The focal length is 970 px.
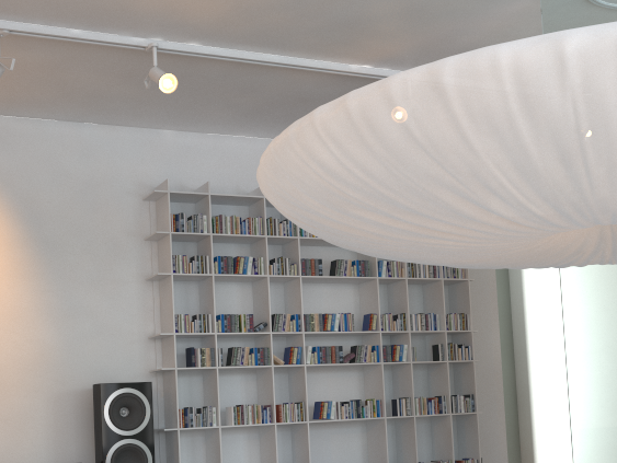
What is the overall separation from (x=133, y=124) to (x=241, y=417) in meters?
1.75

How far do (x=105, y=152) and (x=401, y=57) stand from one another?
5.83 feet

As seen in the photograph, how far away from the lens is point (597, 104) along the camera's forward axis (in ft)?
4.72

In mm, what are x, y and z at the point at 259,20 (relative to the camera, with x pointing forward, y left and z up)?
(4219, 209, 884)

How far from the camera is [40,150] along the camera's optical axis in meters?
5.31

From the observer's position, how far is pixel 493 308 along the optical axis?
6.47m

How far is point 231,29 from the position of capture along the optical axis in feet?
14.1

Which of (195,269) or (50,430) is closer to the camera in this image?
(50,430)

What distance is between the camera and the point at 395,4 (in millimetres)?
4148

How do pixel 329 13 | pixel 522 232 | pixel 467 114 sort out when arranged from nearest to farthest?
pixel 467 114
pixel 522 232
pixel 329 13

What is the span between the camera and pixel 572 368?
149 inches

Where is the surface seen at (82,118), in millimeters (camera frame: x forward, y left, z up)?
(5382, 1232, 610)

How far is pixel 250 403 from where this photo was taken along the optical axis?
18.3 feet

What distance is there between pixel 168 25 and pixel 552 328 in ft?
18.5

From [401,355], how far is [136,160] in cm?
194

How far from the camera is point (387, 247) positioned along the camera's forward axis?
209 cm

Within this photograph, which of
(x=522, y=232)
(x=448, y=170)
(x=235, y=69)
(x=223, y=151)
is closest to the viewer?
(x=448, y=170)

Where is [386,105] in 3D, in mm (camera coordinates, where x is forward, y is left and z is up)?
(1566, -123, 197)

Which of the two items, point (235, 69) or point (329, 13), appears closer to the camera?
point (329, 13)

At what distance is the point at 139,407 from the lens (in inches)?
195

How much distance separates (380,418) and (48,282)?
81.2 inches

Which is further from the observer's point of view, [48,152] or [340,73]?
[48,152]

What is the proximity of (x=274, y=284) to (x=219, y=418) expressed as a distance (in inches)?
37.2
